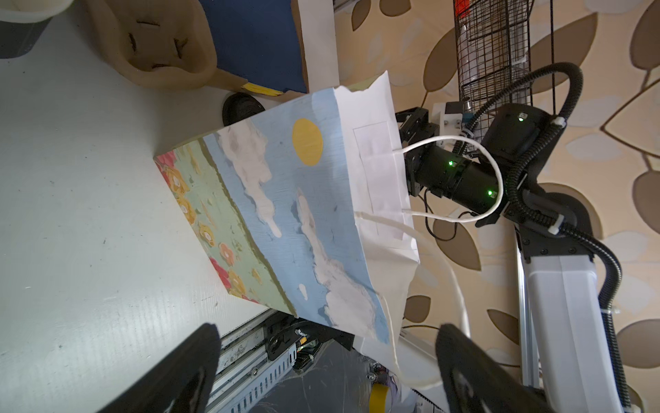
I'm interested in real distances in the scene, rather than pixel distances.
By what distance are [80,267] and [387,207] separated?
0.323m

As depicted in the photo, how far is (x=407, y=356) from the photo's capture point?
0.337 meters

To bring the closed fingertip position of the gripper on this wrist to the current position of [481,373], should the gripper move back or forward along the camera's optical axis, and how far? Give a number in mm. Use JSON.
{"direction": "back", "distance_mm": 27}

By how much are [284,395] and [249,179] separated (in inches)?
17.12

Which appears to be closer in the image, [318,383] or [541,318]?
[541,318]

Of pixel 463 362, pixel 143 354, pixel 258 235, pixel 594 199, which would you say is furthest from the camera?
pixel 594 199

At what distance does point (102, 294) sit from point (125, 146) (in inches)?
6.03

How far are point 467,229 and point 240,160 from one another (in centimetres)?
58.4

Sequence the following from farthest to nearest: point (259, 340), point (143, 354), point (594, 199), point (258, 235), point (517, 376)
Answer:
1. point (517, 376)
2. point (594, 199)
3. point (259, 340)
4. point (143, 354)
5. point (258, 235)

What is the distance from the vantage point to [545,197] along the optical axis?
0.251m

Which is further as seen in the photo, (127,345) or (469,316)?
(469,316)

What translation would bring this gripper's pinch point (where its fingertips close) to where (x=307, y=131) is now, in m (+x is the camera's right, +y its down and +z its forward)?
(-0.014, -0.098, 0.061)

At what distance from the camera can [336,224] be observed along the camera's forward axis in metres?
0.174

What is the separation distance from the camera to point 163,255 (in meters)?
0.291

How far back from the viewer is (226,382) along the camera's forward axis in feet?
1.162

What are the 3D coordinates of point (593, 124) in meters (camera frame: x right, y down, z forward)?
(0.513, -0.150, 0.446)

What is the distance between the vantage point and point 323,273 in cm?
21.5

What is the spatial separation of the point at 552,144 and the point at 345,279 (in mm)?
276

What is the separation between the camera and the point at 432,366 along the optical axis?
0.322 metres

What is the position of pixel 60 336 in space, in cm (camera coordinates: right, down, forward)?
(-25.6, 11.6, 21.9)

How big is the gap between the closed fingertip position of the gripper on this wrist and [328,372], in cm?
56.8

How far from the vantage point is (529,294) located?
0.875 ft

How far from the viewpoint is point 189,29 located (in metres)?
0.269

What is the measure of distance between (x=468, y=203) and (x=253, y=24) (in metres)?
0.406

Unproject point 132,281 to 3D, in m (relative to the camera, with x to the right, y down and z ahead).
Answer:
(-0.227, 0.080, 0.265)

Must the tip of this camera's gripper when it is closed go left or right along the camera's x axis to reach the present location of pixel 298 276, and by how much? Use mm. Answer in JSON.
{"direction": "left", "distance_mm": 31}
